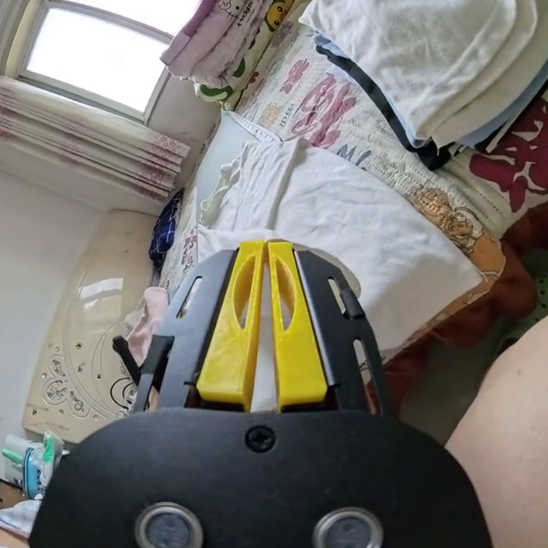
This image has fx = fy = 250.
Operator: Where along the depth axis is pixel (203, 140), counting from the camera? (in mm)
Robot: 2789 mm.
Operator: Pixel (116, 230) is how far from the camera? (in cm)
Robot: Roughly 286.8 cm from the viewpoint.
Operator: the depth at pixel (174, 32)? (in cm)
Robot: Pixel (174, 32) sits about 190.1 cm away.
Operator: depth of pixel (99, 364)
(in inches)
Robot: About 69.3 in.
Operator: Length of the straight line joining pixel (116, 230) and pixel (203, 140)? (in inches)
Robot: Around 65.4 in, point to point.
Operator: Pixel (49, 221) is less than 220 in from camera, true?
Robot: Yep
